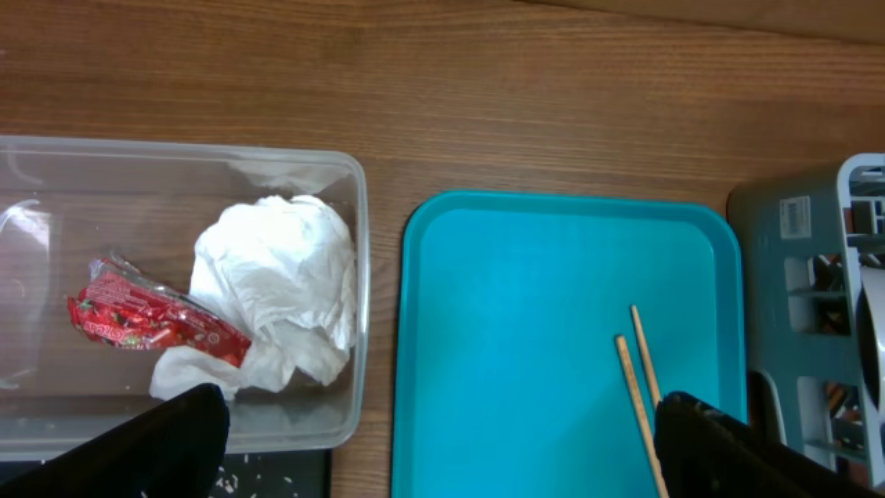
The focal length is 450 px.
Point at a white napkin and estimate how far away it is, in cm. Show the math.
Pixel: (274, 264)
Edges: (250, 206), (254, 386)
Size in the image = sqrt((254 - 250)^2 + (386 - 206)^2) = 180 px
Physical size ≈ 13.8 cm
Distance = focal length * physical size / size in the image = 450 * 13.8 / 180 = 34.5 cm
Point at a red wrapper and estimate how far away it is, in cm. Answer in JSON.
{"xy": [133, 313], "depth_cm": 32.4}
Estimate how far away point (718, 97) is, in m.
0.448
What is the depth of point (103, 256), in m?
0.355
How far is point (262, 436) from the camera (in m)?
0.273
